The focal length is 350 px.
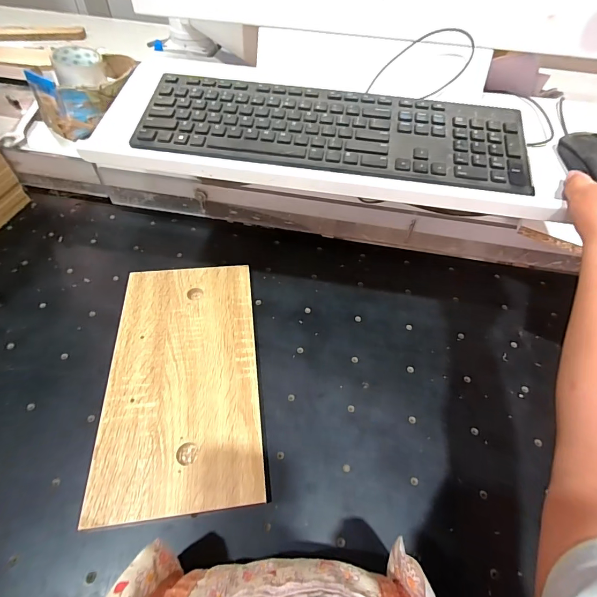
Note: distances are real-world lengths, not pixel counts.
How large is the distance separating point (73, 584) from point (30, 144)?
0.713m

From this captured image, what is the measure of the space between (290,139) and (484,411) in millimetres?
439

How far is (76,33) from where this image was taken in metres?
0.975

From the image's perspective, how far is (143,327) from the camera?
0.527 metres

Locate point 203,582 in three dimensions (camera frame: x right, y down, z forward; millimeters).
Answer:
(-78, 233, 287)

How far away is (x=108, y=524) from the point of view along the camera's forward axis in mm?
375

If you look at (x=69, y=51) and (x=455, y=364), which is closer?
(x=455, y=364)

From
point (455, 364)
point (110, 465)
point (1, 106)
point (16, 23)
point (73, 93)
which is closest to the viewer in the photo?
point (110, 465)

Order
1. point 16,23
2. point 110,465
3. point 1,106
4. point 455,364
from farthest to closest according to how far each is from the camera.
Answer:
point 16,23
point 1,106
point 455,364
point 110,465

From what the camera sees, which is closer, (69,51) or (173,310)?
(173,310)

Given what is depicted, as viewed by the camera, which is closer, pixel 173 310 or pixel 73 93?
pixel 173 310

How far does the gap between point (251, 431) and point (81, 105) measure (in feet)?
2.081

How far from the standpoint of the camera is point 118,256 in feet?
2.062

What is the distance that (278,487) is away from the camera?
417mm

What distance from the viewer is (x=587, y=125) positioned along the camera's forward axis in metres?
0.445

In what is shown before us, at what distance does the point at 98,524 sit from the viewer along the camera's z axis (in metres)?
0.375

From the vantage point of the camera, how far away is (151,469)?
40.9 cm

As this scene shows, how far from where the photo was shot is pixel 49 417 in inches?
17.88

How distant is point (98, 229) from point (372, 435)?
61.7cm

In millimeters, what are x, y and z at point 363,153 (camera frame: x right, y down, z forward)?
(70, -158, 382)

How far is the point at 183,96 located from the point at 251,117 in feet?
0.299

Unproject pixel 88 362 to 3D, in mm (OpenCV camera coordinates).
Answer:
(-298, 90, 496)

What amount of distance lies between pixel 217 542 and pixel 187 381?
19.1 cm
